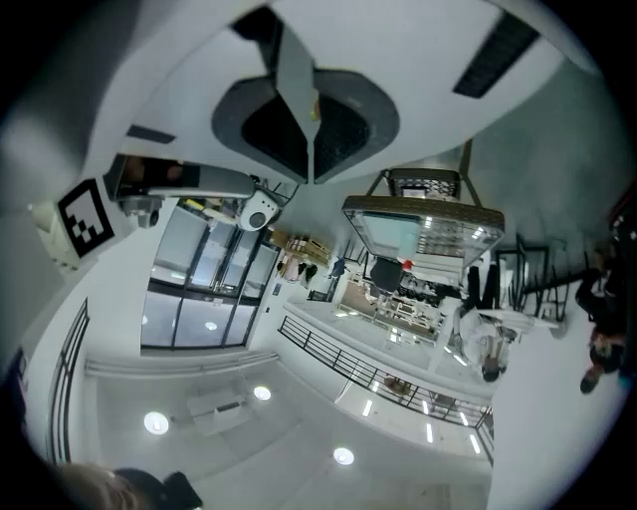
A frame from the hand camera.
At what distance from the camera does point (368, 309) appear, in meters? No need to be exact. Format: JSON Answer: {"value_m": 6.3}
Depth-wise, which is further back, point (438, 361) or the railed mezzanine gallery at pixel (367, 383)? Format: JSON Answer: {"value": "railed mezzanine gallery at pixel (367, 383)"}
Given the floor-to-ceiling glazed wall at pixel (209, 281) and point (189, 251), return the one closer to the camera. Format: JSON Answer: {"value": "point (189, 251)"}
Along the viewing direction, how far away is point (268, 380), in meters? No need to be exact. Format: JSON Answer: {"value_m": 4.3}
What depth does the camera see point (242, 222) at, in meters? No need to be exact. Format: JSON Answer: {"value_m": 1.4}
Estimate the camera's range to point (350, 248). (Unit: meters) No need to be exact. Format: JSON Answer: {"value_m": 3.7}
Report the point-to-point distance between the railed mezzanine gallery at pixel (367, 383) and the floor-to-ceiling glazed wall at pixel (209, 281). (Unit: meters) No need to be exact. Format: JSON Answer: {"value_m": 5.7}
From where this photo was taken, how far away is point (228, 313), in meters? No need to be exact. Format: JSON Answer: {"value_m": 4.2}
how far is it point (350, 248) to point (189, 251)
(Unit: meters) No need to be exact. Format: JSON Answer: {"value_m": 4.1}
